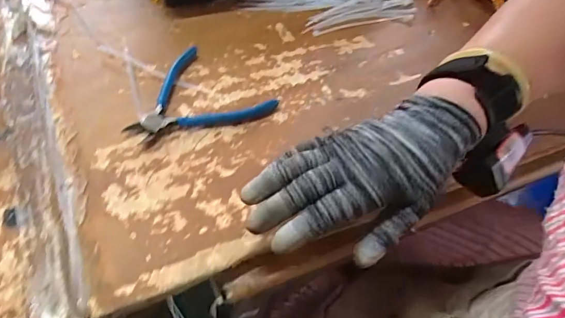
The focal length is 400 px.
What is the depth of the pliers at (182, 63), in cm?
42.9
